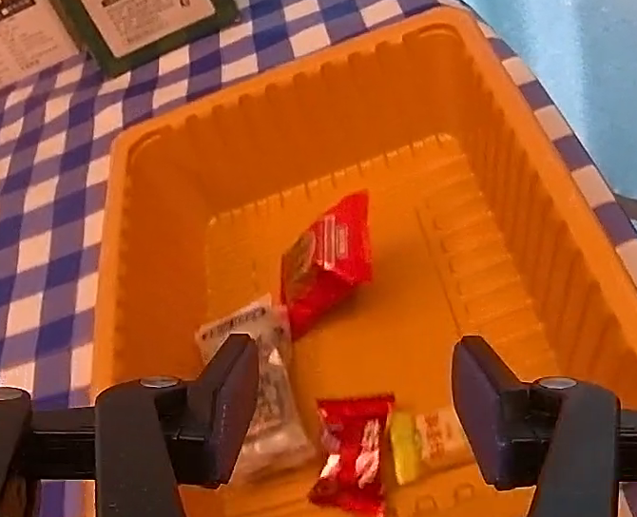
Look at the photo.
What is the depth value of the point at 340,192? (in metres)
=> Approximately 0.401 m.
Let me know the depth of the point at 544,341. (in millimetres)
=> I'd say 299 mm.
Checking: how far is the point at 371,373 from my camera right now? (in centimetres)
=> The camera is 32.5 cm from the point at 371,373.
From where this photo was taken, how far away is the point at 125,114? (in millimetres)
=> It's about 524 mm away.
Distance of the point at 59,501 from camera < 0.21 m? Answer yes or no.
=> No.
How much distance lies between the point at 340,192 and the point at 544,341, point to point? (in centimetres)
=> Straight line: 15.2 cm.
